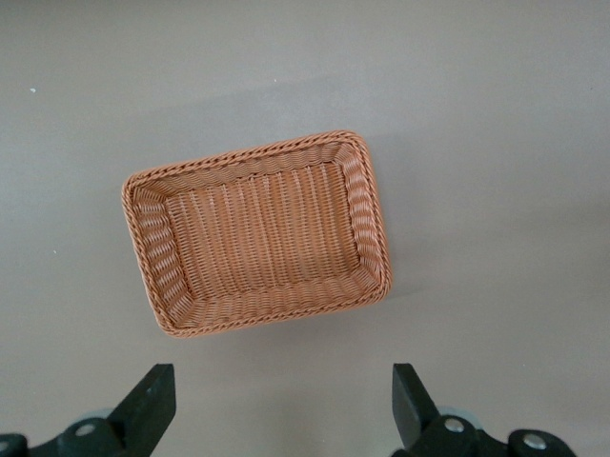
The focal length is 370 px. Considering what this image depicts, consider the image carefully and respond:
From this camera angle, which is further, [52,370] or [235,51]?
[52,370]

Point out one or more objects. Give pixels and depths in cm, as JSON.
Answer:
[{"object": "brown basket", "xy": [254, 158], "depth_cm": 49.1}]

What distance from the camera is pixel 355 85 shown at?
532mm

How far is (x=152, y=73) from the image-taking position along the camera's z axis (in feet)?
1.75

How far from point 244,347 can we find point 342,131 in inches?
14.40

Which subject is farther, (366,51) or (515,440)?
(366,51)

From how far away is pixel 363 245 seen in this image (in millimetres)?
542

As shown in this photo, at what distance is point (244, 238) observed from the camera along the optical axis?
1.844 ft

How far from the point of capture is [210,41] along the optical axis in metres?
0.53

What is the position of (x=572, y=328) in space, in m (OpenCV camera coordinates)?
(0.420, 0.153, 0.581)

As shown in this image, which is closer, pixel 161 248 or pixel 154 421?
pixel 154 421

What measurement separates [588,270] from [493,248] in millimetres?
154

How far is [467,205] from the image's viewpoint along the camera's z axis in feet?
1.82

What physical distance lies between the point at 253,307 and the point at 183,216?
0.17 meters

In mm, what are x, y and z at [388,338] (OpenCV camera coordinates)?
(128, 169, 587)

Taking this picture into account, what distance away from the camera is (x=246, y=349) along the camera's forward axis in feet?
1.95

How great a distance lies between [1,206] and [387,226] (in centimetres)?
59.3

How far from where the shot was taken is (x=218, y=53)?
0.53m
